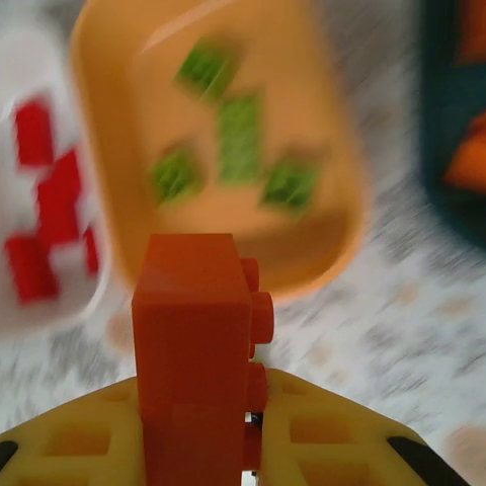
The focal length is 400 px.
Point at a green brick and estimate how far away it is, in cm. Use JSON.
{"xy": [173, 176], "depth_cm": 30.0}
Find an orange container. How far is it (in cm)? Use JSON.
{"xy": [130, 45], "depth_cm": 31.7}
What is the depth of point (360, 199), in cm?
20.5
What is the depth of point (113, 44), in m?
0.306
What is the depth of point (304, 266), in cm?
27.0
